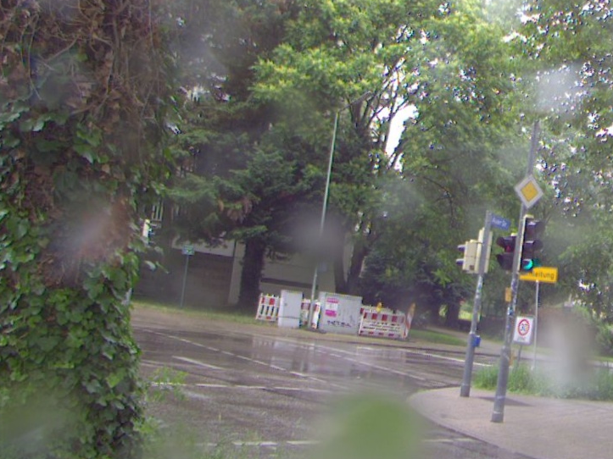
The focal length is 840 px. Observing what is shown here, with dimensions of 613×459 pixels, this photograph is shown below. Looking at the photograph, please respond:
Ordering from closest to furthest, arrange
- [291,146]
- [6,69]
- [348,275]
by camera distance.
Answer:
[6,69] → [291,146] → [348,275]

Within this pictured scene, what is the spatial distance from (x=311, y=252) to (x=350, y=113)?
6481 mm

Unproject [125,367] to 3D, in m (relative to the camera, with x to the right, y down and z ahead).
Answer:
(-0.93, 0.71, 4.77)

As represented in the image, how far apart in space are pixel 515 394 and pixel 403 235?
18349mm

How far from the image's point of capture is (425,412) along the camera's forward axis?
1329 cm

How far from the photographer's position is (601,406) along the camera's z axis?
15485 millimetres

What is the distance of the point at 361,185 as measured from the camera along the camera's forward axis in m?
36.0

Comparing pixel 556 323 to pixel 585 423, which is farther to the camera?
pixel 556 323

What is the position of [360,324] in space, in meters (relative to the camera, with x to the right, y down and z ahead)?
(2.35, 3.90, 36.21)

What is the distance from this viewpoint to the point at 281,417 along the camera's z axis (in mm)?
10692

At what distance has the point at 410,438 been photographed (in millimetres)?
10355

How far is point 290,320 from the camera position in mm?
32928

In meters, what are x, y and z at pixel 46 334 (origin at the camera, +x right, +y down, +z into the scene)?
(-1.25, 0.52, 4.57)

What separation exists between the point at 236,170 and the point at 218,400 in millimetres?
25840

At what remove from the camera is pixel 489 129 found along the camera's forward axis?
36.2 m

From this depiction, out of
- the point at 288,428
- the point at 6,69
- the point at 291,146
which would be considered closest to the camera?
the point at 288,428

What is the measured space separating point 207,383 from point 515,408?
5.35 metres

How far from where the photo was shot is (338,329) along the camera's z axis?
33.7 m

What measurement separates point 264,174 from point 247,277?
332 inches

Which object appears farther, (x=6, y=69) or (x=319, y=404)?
(x=6, y=69)

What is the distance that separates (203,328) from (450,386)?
12.7 metres

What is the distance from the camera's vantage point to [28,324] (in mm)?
4598

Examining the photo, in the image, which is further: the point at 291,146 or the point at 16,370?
the point at 291,146
